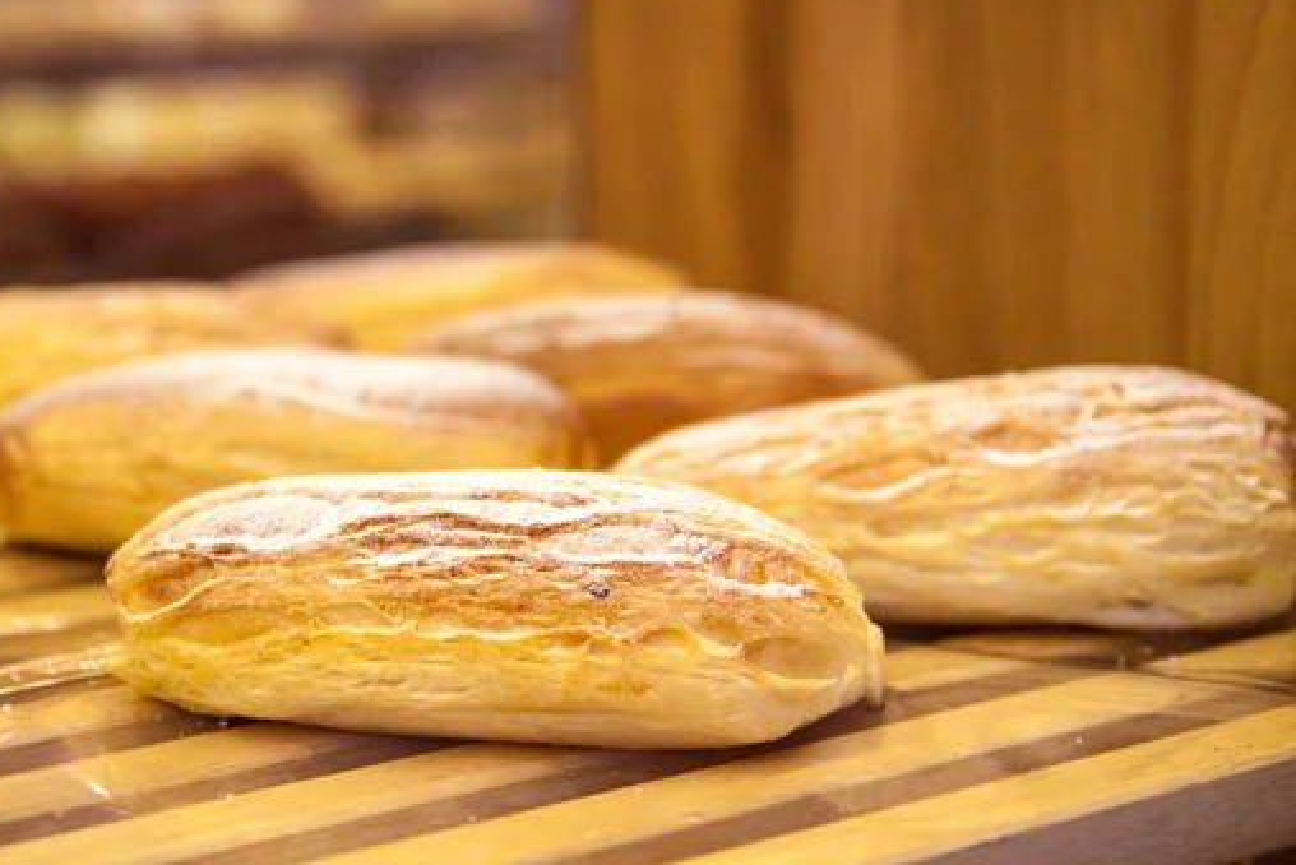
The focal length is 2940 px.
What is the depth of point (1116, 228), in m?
0.687
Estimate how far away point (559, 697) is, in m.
0.523
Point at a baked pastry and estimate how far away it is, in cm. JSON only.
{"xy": [491, 611], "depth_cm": 52.9}
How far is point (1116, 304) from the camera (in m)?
0.691
